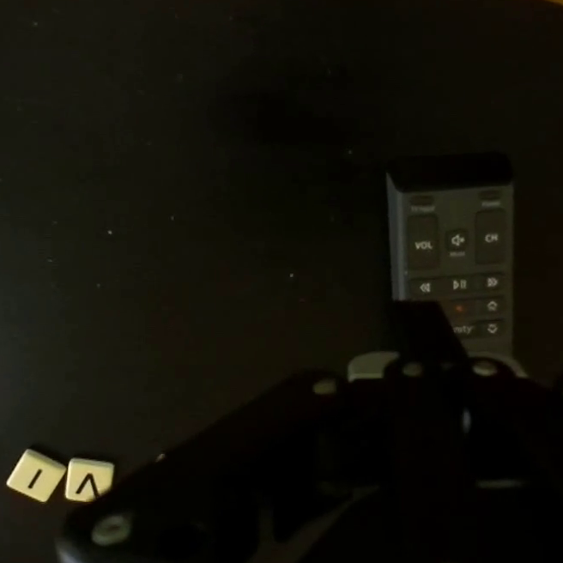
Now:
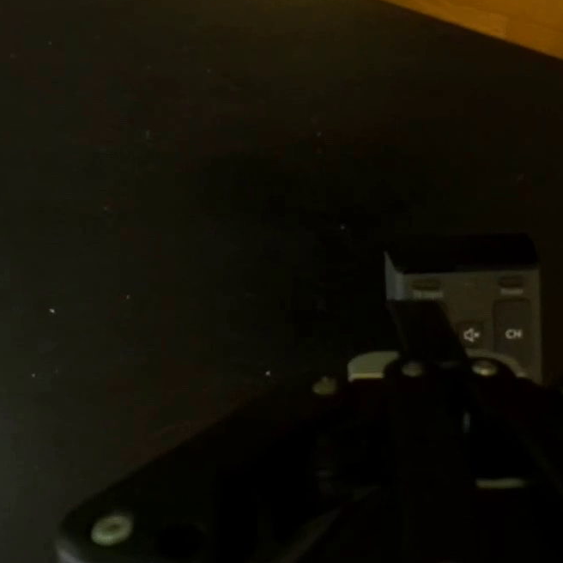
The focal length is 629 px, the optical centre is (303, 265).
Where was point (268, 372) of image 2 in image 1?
[290, 274]
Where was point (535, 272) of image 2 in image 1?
[510, 186]
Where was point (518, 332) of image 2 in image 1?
[495, 236]
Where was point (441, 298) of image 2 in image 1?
[433, 211]
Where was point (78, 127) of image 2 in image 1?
[119, 73]
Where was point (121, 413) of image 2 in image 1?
[171, 312]
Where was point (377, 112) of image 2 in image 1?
[378, 51]
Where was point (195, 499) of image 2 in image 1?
on the gripper
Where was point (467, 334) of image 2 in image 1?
[454, 239]
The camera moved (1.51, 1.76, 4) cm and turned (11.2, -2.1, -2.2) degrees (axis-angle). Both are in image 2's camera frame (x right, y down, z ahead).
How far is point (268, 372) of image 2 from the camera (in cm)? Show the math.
In image 1: (290, 274)
Lens distortion: small
With the camera's turn undone = (290, 274) rotated by (-11.2, 2.1, 2.2) degrees = (310, 399)
Disparity in x = 310 − 268 = 42 px
Pixels from centre = 310 − 303 = 7 px
Depth = (focal length × move right − pixels from centre × move ahead) ÷ disparity = (629 × 1.51 − 7 × 4) ÷ 42 = (949.79 − 28) ÷ 42 = 921.79 ÷ 42 = 21.9 cm
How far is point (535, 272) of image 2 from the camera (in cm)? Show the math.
In image 1: (510, 186)
Lens distortion: small
With the camera's turn undone = (510, 186) rotated by (-11.2, 2.1, 2.2) degrees = (536, 318)
Disparity in y = 318 − 272 = 46 px
Pixels from centre = 318 − 265 = 53 px
Depth = (focal length × move down − pixels from centre × move ahead) ÷ disparity = (629 × 1.76 − 53 × 4) ÷ 46 = (1107.04 − 212) ÷ 46 = 895.04 ÷ 46 = 19.5 cm
